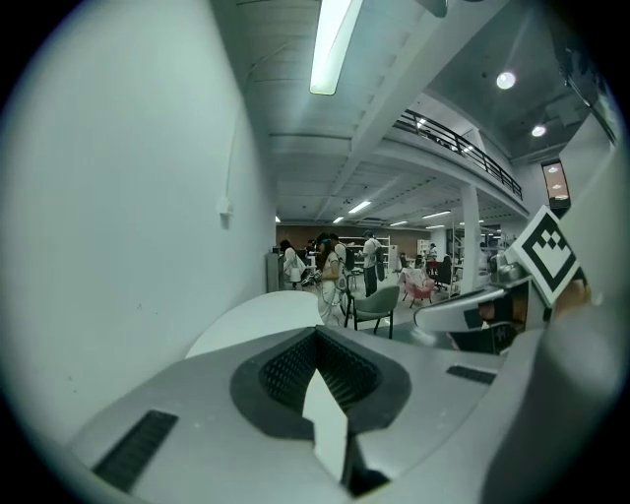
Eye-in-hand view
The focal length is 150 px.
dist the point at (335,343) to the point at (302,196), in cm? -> 411.9 cm
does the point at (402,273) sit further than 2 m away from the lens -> yes
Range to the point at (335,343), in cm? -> 7.9 cm
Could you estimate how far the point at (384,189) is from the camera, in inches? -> 133.1 in
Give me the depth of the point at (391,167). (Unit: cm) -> 239.5 cm
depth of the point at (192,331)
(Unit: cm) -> 44.2 cm
